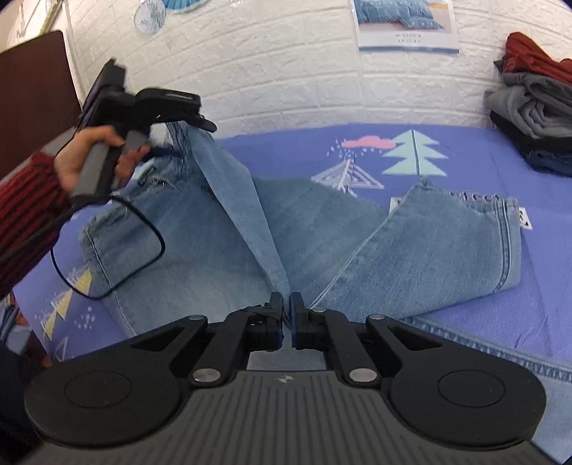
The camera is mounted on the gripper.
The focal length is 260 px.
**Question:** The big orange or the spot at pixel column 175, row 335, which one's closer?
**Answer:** This image doesn't seem to have a big orange in it.

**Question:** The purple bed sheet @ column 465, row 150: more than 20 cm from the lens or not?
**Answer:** Yes.

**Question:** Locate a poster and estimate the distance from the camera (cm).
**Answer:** column 408, row 20, 33.9 cm

